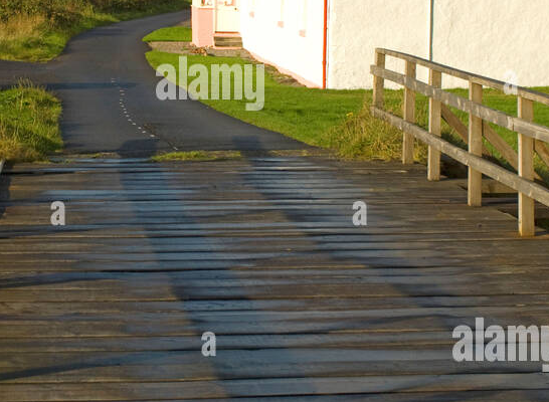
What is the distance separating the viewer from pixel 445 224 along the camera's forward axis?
9498mm

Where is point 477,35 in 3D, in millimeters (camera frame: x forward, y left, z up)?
(27159, -4908, 4021)

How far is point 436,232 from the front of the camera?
918cm

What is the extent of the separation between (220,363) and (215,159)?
742cm

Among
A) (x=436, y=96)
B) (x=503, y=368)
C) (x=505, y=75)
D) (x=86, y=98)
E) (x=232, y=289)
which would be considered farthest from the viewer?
(x=505, y=75)

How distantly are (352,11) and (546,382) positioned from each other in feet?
69.6

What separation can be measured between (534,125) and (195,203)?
3.21m

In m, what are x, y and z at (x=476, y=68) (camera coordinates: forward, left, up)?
(27.38, -4.91, 3.24)

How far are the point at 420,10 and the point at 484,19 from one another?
5.36 feet

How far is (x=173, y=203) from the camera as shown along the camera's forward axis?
33.5 ft

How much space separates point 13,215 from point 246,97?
1580cm

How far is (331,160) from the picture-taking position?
516 inches

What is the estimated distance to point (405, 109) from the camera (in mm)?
12448

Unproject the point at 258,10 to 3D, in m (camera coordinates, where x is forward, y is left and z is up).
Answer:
(35.09, 0.49, 6.05)

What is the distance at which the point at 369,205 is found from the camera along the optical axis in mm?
10278

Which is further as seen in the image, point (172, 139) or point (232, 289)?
point (172, 139)

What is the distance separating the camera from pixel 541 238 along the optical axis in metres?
8.99

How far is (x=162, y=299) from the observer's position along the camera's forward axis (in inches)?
277

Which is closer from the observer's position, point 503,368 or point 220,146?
point 503,368

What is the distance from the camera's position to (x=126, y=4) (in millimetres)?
61609

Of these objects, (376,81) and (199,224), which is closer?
(199,224)

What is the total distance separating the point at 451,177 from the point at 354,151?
5.60ft

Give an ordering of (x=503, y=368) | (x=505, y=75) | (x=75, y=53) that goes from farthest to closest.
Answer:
(x=75, y=53), (x=505, y=75), (x=503, y=368)
